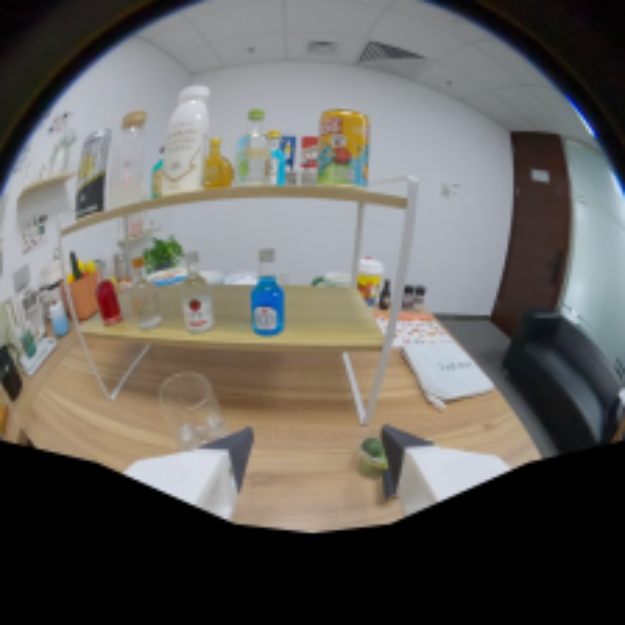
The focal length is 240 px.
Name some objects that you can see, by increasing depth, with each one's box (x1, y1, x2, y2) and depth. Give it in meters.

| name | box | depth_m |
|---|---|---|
| white milk bottle | [162, 86, 209, 195] | 0.175 |
| yellow beverage can | [318, 109, 371, 187] | 0.191 |
| clear glass bottle | [237, 109, 271, 187] | 0.200 |
| clear glass bottle | [131, 257, 162, 329] | 0.259 |
| clear glass bottle | [181, 251, 215, 332] | 0.263 |
| clear drinking glass | [159, 371, 226, 449] | 0.264 |
| blue liquid bottle | [251, 248, 285, 335] | 0.268 |
| clear glass bottle | [268, 131, 285, 187] | 0.285 |
| small yellow bottle | [204, 137, 234, 190] | 0.293 |
| two-tier wooden rack | [59, 176, 419, 424] | 0.335 |
| green potted plant | [142, 237, 184, 273] | 1.286 |

